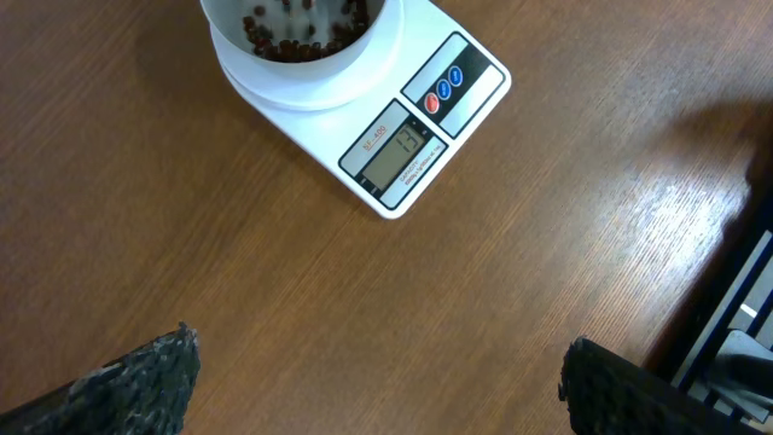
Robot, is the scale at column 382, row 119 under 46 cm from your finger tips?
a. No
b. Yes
b
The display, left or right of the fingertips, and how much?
right: 0.9 cm
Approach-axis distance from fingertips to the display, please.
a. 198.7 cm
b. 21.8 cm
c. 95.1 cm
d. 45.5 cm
b
